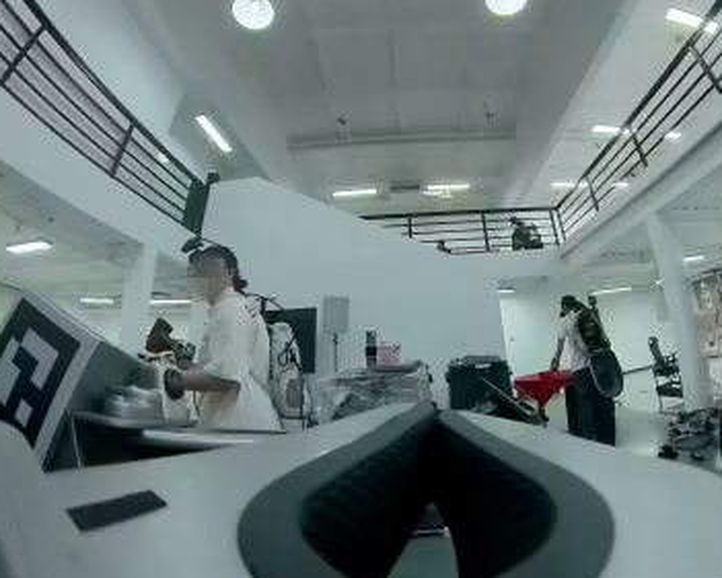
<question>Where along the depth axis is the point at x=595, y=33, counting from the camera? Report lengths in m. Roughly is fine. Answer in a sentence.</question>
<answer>The range from the camera to the point at x=595, y=33 is 2.50 m.</answer>
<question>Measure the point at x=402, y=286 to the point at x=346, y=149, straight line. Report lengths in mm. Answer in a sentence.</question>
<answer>The actual distance between the point at x=402, y=286 and the point at x=346, y=149 is close to 4567 mm.</answer>
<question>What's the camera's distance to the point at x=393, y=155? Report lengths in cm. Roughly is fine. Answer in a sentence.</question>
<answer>From the lens, the point at x=393, y=155 is about 683 cm away.</answer>
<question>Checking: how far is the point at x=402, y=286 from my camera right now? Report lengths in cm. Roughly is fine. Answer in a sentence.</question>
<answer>In camera coordinates, the point at x=402, y=286 has a depth of 354 cm.</answer>
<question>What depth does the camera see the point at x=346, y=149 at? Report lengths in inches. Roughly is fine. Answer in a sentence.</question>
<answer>In camera coordinates, the point at x=346, y=149 has a depth of 266 in.</answer>
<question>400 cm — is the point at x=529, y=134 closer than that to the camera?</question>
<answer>no</answer>
